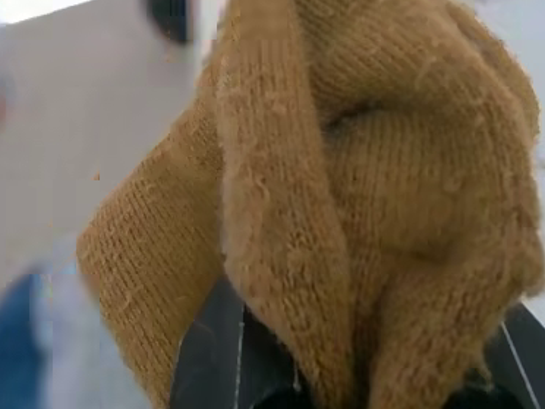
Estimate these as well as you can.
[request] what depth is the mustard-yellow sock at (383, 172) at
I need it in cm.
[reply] 7.1
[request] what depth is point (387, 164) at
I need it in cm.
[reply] 7.2
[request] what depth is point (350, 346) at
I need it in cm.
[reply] 6.5
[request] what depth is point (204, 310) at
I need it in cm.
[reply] 6.9
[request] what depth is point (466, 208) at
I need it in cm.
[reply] 6.6
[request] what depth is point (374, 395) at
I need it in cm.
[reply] 6.2
